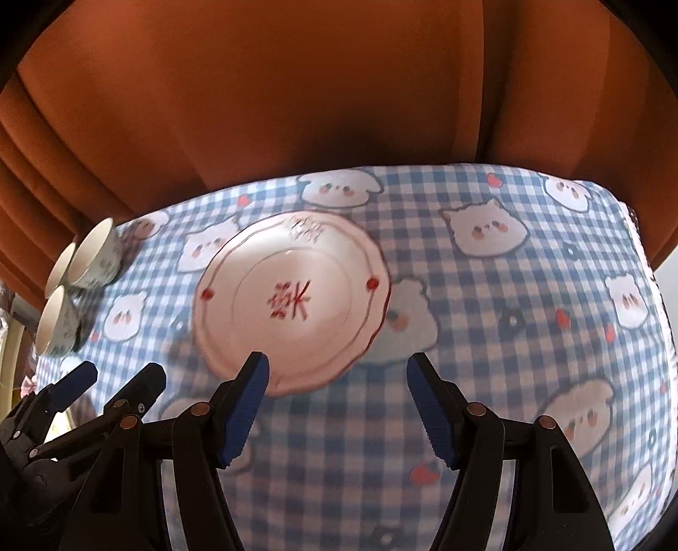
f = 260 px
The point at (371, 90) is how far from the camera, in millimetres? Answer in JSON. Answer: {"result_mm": 227}
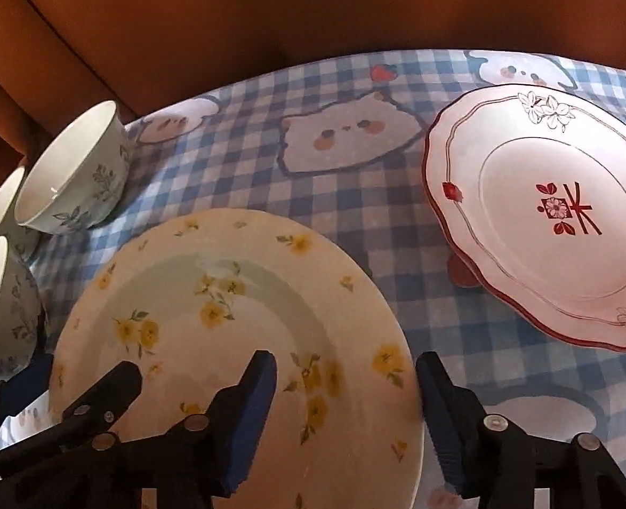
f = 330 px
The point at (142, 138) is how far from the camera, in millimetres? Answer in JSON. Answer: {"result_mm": 302}
